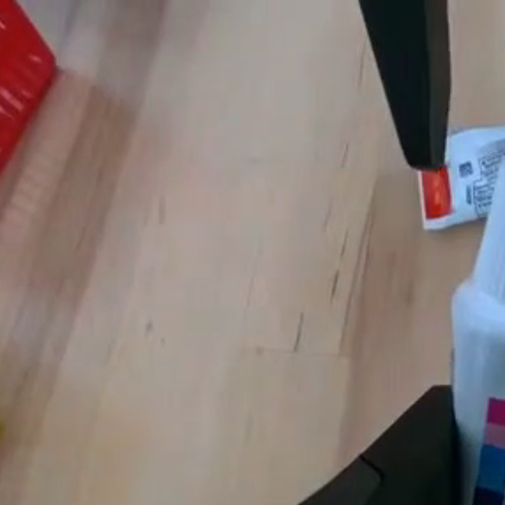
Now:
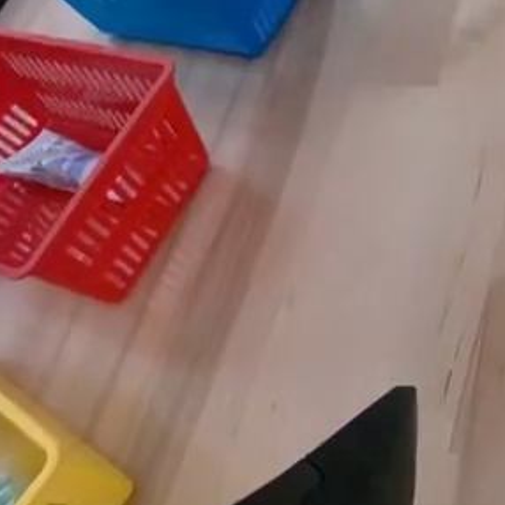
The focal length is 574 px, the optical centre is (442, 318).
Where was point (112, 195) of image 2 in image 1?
out of view
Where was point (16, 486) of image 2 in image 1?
out of view
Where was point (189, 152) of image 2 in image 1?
[29, 52]
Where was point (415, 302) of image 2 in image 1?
[296, 206]
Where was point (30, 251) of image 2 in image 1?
out of view
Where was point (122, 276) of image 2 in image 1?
out of view
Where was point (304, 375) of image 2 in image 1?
[181, 291]
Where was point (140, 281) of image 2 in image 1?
out of view
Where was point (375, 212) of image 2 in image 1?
[248, 113]
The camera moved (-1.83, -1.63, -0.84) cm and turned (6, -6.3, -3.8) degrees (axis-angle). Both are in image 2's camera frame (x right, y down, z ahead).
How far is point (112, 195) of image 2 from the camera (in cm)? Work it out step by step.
Match in image 1: out of view, so can't triangulate
Estimated depth ~ 23.8 cm
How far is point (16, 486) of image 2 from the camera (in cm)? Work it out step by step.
Match in image 1: out of view, so can't triangulate
Estimated depth ~ 21.8 cm
